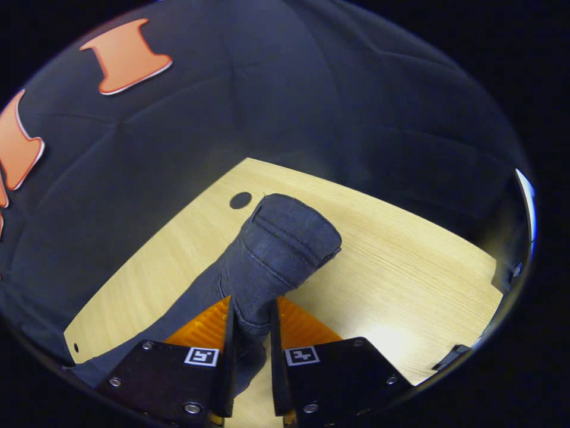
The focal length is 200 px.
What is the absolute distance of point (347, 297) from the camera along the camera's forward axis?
22.9cm

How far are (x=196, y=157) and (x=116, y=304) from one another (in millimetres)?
481

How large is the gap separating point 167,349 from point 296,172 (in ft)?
1.47

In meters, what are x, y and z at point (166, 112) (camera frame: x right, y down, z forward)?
(-0.238, -0.254, 0.296)

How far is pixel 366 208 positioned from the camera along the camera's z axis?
32.9 cm

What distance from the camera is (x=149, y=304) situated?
0.27m

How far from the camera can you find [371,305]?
211mm

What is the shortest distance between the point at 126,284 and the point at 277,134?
2.123 ft

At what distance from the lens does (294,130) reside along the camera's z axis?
56.7 centimetres

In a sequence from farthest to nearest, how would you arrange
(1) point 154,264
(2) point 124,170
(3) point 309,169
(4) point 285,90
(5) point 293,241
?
(3) point 309,169, (4) point 285,90, (1) point 154,264, (2) point 124,170, (5) point 293,241

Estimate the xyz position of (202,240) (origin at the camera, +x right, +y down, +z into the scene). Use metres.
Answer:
(-0.169, 0.062, 0.362)

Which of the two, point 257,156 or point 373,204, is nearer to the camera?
point 373,204

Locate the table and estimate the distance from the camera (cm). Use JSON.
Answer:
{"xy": [402, 268], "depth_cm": 23.5}

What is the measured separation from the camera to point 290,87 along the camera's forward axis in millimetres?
460

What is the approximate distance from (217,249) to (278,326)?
0.27 m

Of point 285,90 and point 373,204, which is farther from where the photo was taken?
point 285,90

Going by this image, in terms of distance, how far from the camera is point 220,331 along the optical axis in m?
0.08

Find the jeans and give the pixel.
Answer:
(278, 249)

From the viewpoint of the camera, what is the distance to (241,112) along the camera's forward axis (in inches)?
17.05
